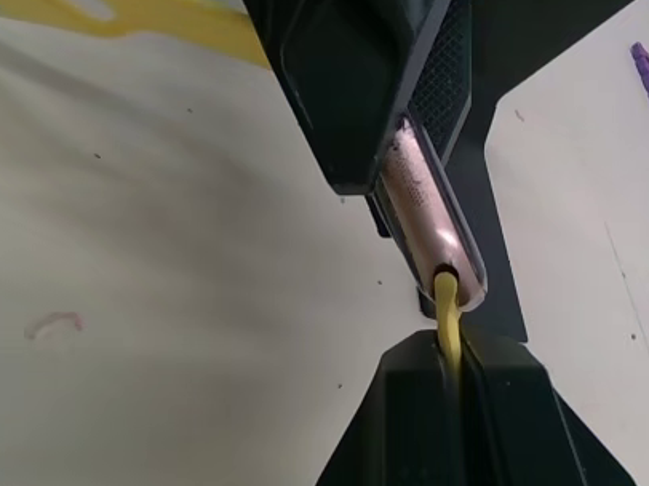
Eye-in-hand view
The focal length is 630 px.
What's the range from the camera to the point at x=293, y=13? 0.089 m
So how much further back is the point at x=111, y=183 than the point at x=457, y=111, then? 0.031 m
Tell me: the point at x=509, y=384 or the point at x=143, y=355, which is nearer the camera? the point at x=509, y=384
